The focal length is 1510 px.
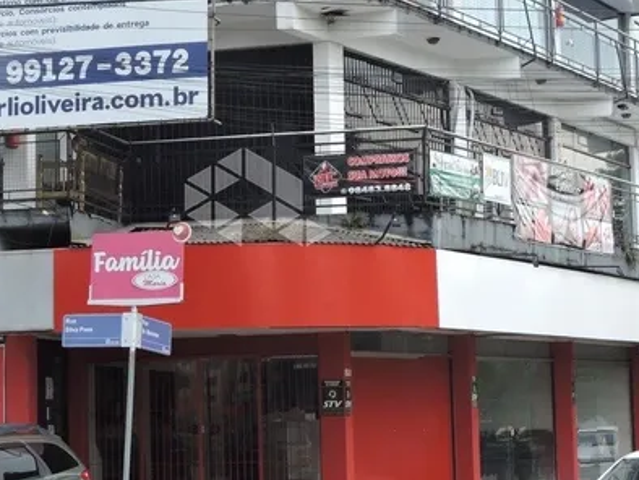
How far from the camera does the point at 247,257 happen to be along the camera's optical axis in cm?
1979

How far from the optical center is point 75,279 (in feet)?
64.7

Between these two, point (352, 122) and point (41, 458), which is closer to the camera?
point (41, 458)

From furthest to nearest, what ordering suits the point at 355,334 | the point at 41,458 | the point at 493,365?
the point at 493,365 > the point at 355,334 > the point at 41,458

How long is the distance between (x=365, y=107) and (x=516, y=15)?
4.94m

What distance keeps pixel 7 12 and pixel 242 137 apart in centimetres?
368

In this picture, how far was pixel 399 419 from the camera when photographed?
23.7 m

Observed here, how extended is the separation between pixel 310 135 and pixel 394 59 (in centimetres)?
271

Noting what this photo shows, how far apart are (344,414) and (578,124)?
1105 centimetres

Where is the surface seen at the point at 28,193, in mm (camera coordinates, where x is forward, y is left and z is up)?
(21229, 4132, 655)

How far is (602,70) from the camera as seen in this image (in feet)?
99.1

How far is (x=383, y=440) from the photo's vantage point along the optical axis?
76.2 feet

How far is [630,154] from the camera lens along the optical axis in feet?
108

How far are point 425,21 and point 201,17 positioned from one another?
4212mm

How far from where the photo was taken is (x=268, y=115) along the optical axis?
2311 centimetres

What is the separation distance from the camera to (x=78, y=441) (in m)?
23.0

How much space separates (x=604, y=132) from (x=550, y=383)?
605cm

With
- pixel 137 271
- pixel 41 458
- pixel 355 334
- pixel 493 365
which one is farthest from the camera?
pixel 493 365

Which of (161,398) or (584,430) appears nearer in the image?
(161,398)

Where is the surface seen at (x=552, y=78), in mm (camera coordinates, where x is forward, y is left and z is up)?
(27201, -4180, 2904)

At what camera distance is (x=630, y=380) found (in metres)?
32.5

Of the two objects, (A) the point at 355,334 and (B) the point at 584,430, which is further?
(B) the point at 584,430

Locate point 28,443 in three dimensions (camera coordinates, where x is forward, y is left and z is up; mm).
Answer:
(17574, 3407, -2382)
